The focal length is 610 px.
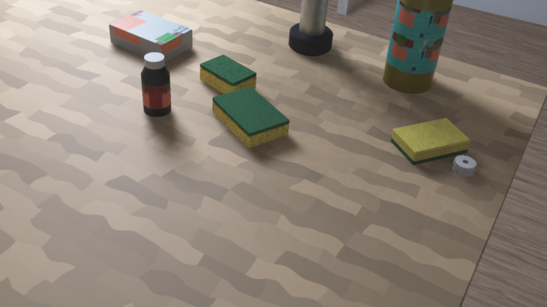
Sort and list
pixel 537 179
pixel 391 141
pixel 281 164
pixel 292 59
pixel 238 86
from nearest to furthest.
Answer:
pixel 281 164
pixel 391 141
pixel 238 86
pixel 292 59
pixel 537 179

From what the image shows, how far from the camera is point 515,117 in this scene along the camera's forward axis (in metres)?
1.02

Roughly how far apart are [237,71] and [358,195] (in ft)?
1.06

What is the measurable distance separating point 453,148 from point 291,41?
394 mm

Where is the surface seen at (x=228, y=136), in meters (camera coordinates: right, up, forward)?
(-0.069, 0.027, 0.931)

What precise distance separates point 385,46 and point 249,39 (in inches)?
10.56

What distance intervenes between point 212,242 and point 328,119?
1.081 ft

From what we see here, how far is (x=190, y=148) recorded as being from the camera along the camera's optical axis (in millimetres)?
899

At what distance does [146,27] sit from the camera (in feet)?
3.67

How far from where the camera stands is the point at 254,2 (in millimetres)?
1329

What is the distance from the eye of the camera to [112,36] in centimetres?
113.0

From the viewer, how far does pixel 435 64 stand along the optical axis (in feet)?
3.45

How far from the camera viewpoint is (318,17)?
1.12 meters

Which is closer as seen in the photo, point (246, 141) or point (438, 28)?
point (246, 141)

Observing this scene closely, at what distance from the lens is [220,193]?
0.82 m

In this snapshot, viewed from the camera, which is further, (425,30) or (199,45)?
(199,45)

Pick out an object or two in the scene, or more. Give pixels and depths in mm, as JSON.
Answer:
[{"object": "box", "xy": [151, 35], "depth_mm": 1095}, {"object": "bottle", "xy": [155, 86], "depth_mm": 924}, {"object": "sponge", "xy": [430, 141], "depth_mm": 912}]

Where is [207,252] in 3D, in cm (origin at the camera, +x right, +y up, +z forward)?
(-8.0, -12.0, 73.8)
